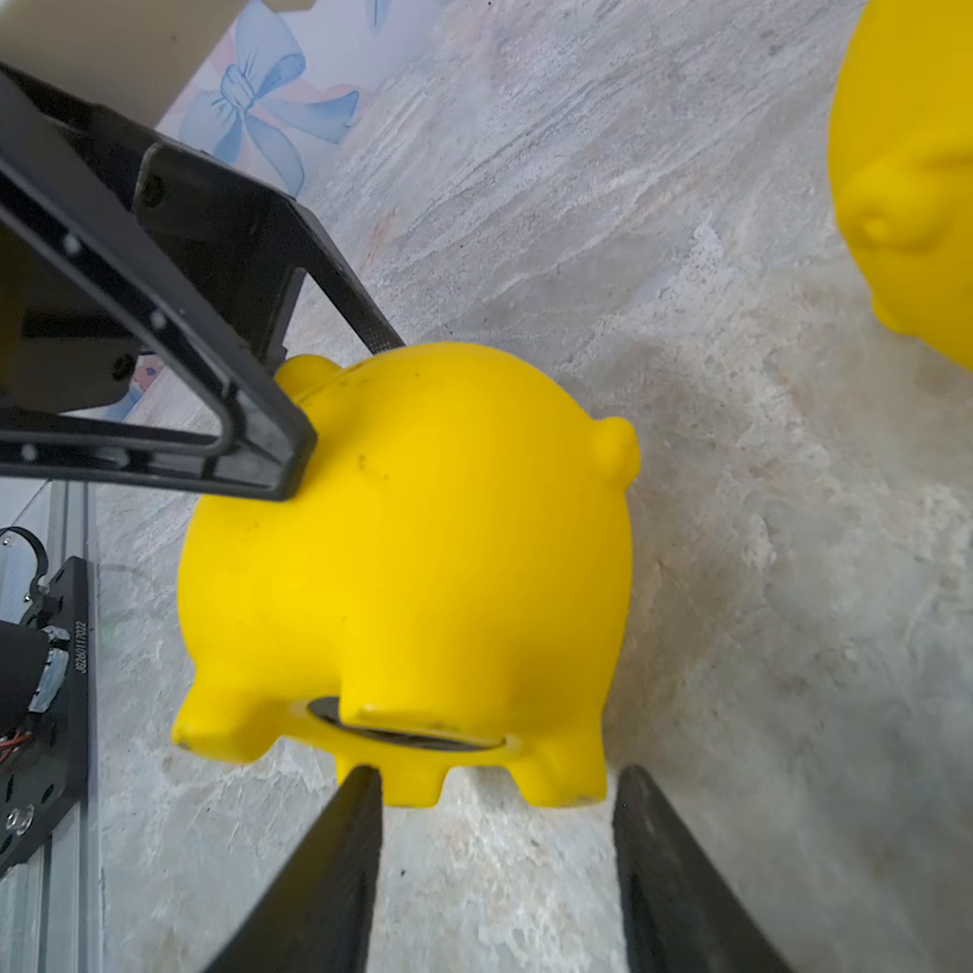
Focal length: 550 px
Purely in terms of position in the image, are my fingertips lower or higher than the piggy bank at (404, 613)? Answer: Lower
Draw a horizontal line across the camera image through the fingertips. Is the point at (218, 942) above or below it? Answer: Below
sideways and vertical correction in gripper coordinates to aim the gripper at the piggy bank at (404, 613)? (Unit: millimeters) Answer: Left by 17 mm and up by 29 mm
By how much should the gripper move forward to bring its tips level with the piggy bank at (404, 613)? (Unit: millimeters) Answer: 11 mm
